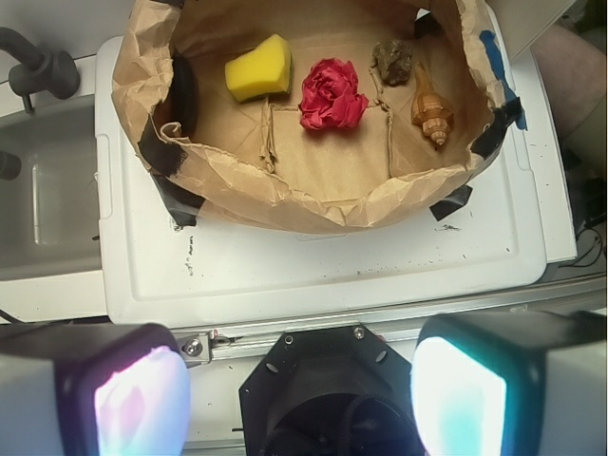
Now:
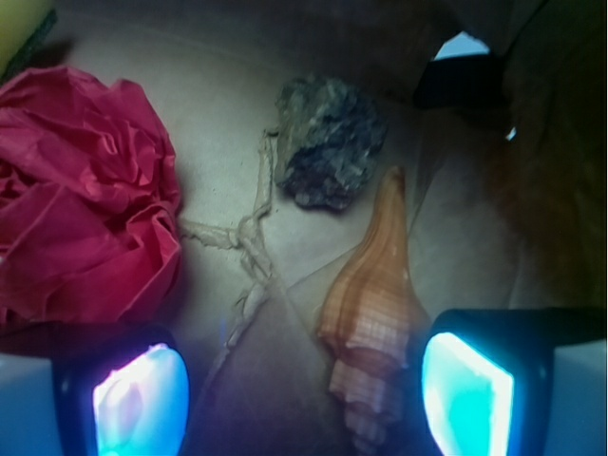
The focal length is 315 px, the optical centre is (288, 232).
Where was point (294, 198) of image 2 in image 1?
[389, 83]
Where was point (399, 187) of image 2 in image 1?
[421, 68]
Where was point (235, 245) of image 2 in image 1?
[378, 103]
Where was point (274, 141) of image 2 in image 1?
[374, 68]
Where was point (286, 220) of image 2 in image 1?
[389, 92]
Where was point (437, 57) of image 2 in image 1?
[416, 19]
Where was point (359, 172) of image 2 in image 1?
[408, 64]
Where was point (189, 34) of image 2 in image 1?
[330, 44]
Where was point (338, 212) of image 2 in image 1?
[404, 83]
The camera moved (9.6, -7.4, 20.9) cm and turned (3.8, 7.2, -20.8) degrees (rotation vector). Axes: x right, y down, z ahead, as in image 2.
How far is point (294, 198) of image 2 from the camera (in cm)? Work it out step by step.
Same point in image 1: (389, 83)
Lens distortion: small
With the camera's turn undone = (389, 83) rotated by (-3.8, -7.2, 20.8) degrees = (385, 148)
Parallax in x = 385 − 294 = 91 px
Pixels from centre = 385 − 288 = 97 px
Depth = (focal length × move right − pixels from centre × move ahead) / parallax = (315 × 9.6 − 97 × 20.9) / 91 = (3024 − 2027.3) / 91 = 996.7 / 91 = 11.0 cm
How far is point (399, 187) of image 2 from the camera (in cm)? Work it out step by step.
Same point in image 1: (421, 68)
Lens distortion: too large to triangulate
Depth ≈ 10.6 cm
